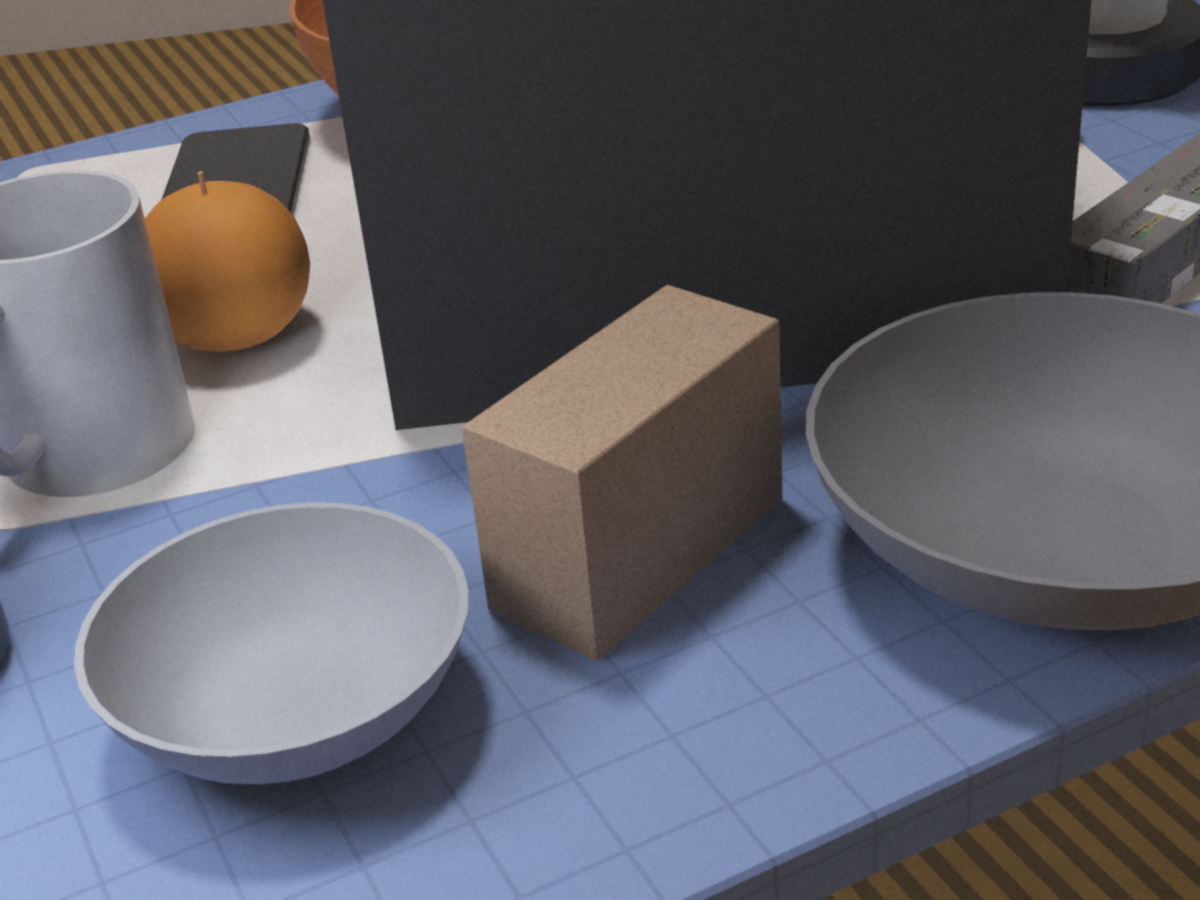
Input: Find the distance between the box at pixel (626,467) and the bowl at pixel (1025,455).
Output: ~7.6 inches
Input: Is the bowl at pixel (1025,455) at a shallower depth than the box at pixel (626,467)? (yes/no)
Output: no
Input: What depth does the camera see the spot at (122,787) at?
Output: ~23.6 inches
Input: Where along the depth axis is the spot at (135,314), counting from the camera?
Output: ~28.5 inches
